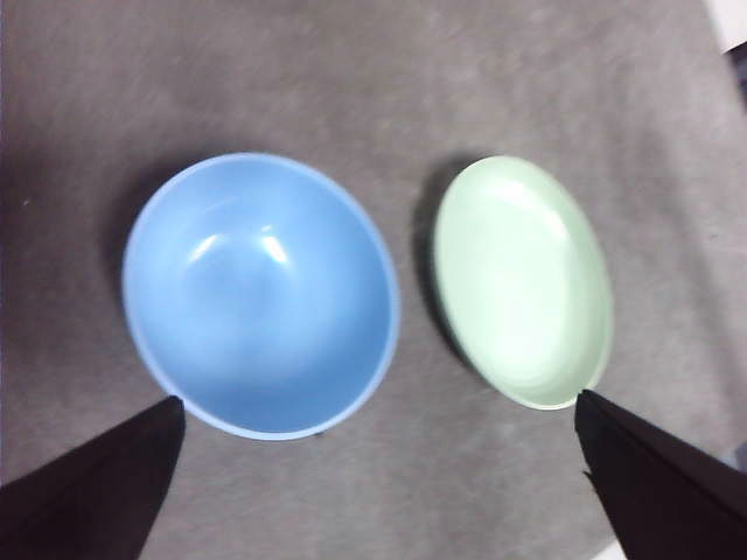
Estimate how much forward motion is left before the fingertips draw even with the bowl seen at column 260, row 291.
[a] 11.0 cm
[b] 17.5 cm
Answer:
b
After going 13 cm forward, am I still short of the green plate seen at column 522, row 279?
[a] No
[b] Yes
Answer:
b
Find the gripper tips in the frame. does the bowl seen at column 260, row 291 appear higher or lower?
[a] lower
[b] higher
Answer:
b
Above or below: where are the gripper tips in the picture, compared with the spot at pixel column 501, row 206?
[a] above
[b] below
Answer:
b
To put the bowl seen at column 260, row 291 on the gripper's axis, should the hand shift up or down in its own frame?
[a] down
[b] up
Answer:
a
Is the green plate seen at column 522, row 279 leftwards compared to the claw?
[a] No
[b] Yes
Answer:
a
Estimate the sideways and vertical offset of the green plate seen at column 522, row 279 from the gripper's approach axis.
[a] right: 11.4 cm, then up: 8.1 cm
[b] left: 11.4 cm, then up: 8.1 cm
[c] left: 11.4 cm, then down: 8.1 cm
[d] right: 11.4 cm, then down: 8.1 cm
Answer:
d
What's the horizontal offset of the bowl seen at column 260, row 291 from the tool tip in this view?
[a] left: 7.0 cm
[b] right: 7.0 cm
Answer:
a
